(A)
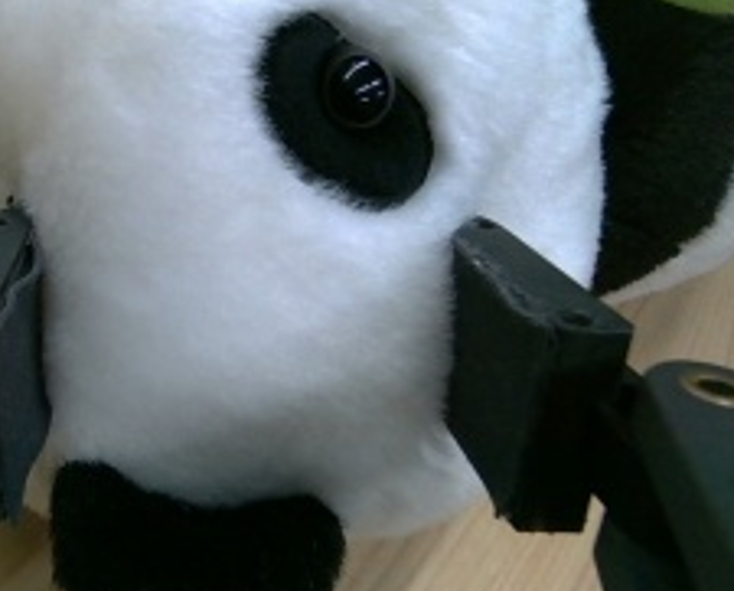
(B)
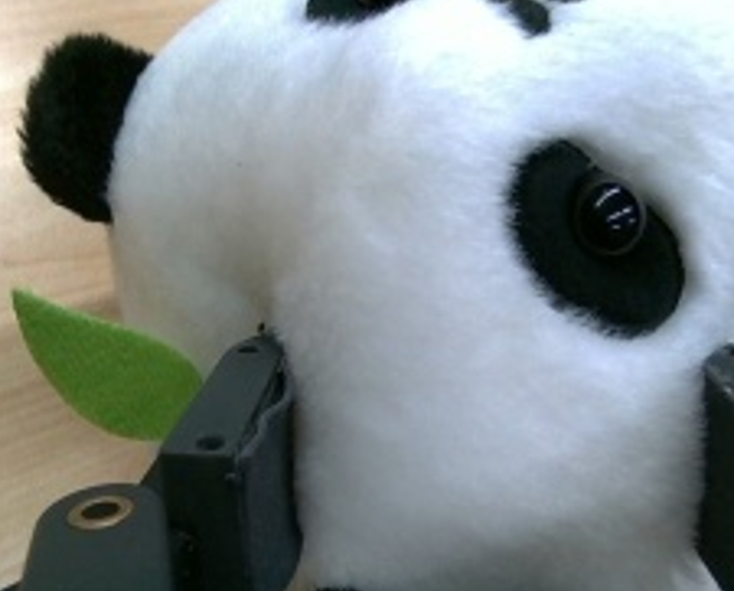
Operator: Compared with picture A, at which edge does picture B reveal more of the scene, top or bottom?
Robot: top
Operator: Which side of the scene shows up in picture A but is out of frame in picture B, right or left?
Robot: right
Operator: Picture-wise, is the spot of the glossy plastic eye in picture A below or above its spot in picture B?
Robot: above
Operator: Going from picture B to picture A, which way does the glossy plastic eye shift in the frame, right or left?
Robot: left
